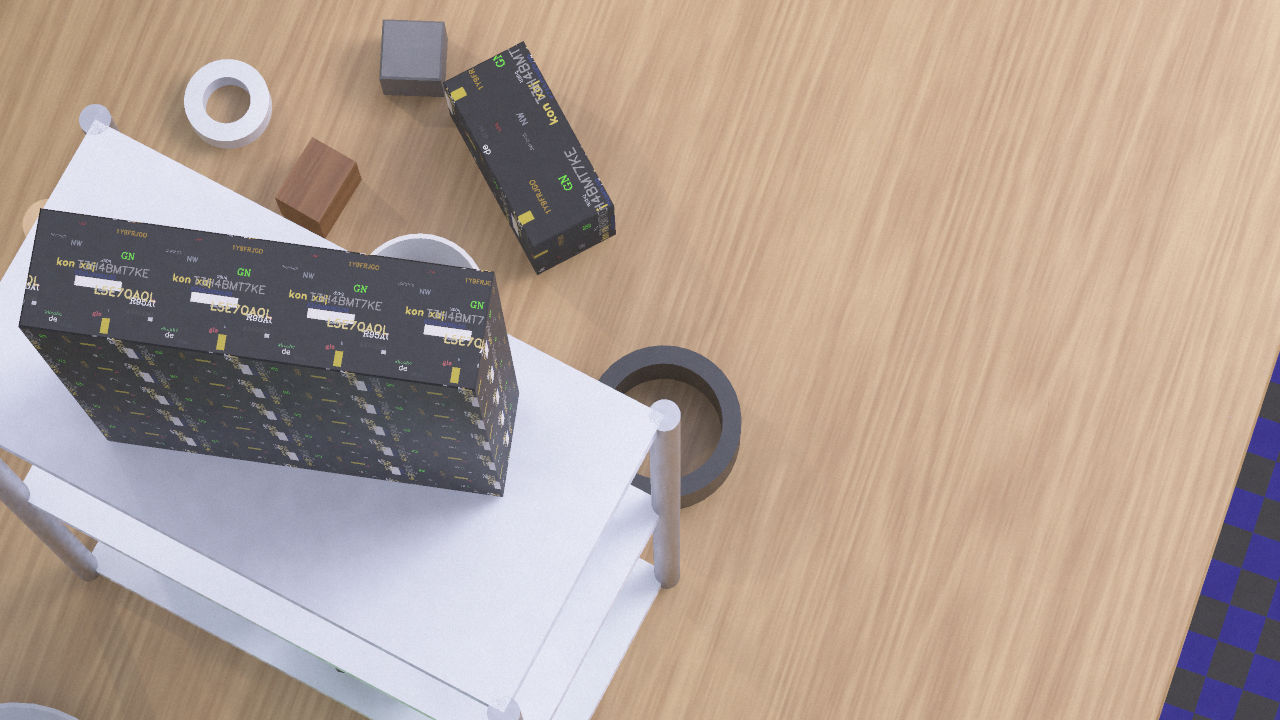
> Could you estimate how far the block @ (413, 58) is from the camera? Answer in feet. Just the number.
8
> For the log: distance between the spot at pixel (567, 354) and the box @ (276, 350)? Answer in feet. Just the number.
3
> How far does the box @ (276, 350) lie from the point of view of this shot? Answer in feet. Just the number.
5
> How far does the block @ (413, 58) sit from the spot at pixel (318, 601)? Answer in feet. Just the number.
2
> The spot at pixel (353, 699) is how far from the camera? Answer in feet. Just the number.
8
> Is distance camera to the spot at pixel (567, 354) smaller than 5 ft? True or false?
false
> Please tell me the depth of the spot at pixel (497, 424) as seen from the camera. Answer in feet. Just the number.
6
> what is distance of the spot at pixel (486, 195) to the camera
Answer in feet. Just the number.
8
